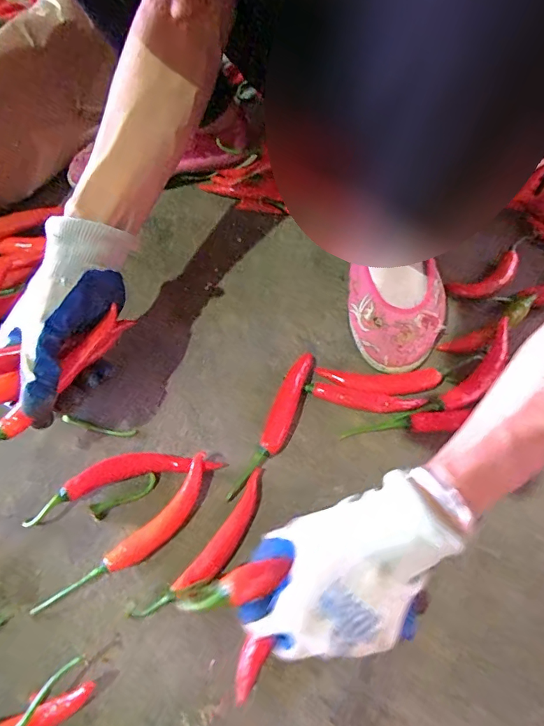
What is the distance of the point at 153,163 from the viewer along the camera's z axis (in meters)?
0.348

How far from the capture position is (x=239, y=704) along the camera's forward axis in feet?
0.984

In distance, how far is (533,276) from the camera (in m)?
0.524

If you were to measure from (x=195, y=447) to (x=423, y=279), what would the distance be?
272 millimetres

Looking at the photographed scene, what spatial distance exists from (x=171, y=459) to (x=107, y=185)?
0.224 m

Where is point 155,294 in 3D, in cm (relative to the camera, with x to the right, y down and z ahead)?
(-12.3, -7.2, 46.4)

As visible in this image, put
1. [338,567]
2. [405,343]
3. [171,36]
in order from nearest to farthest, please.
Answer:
[338,567] → [171,36] → [405,343]

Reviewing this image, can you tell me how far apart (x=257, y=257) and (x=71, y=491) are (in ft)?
0.995

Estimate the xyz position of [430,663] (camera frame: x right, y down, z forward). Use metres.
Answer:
(0.115, 0.218, 0.323)

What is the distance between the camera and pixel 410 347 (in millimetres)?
416

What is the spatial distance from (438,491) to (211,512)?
0.181 m

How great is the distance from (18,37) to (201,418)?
43.8cm

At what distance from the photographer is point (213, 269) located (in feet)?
1.593

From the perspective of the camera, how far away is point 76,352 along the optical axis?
32.8cm

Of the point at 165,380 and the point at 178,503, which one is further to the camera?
the point at 165,380

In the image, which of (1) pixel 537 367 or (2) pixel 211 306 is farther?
(2) pixel 211 306

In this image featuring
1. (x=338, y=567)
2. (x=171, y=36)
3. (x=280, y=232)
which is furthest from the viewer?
(x=280, y=232)

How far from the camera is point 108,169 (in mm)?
331

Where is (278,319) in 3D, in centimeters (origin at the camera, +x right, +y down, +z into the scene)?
(0.7, -4.6, 46.1)

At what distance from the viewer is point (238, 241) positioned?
0.507 m

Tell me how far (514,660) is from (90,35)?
0.753 m

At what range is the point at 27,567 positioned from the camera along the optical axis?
1.111ft
